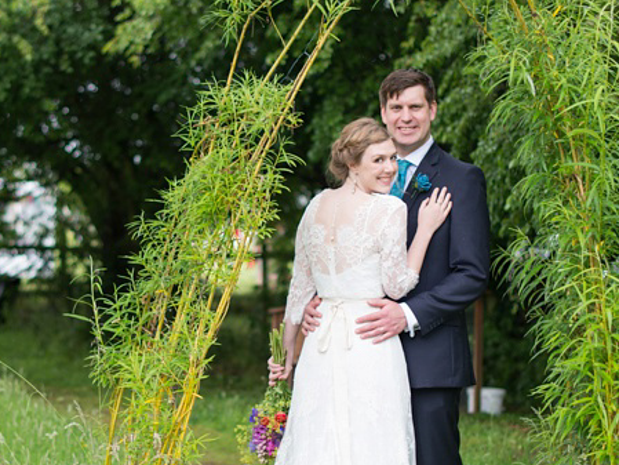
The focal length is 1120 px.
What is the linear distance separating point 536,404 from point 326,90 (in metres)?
3.40

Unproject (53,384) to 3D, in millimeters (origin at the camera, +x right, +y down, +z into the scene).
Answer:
(-2478, 1466, 10601)

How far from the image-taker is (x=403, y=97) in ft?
14.0

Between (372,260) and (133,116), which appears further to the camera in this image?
(133,116)

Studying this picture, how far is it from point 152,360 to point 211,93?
1.07m

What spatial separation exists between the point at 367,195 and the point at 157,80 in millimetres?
7744

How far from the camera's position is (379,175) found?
404 cm

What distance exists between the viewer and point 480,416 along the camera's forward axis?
9661mm

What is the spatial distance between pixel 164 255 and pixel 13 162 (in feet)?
31.8

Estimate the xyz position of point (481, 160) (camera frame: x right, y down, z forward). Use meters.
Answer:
(1.05, -0.44, 6.97)

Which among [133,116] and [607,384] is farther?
[133,116]

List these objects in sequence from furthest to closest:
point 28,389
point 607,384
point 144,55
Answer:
point 144,55, point 28,389, point 607,384

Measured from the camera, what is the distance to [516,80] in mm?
4262

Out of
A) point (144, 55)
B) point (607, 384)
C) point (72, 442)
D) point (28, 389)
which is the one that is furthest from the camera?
point (144, 55)

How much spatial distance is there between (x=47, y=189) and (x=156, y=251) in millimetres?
10660

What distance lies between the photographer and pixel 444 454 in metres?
4.20

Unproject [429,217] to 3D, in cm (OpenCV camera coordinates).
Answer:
(44, -5, 418)

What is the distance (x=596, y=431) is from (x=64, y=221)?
11.4 meters

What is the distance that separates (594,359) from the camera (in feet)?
13.3

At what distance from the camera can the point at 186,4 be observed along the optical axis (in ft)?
30.8

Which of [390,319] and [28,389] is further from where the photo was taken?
[28,389]

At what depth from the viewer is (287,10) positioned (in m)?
9.84

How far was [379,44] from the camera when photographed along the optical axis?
960 cm
